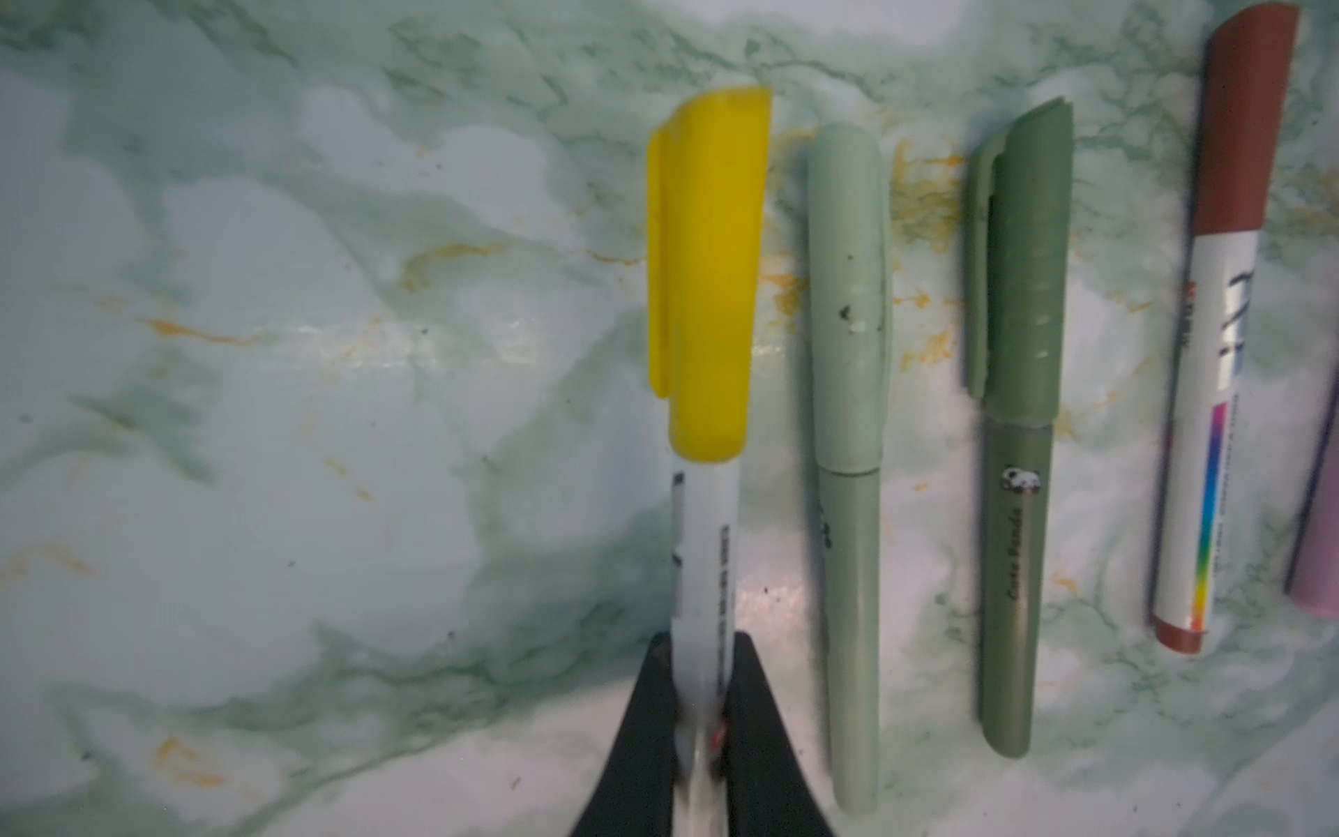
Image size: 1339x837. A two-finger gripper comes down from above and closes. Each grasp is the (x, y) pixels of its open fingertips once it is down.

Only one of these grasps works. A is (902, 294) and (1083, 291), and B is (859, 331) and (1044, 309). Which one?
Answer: A

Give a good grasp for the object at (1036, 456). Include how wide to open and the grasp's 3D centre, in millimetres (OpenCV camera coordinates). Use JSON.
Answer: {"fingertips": [[939, 479], [1061, 451]], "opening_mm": 33, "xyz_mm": [69, 17, 107]}

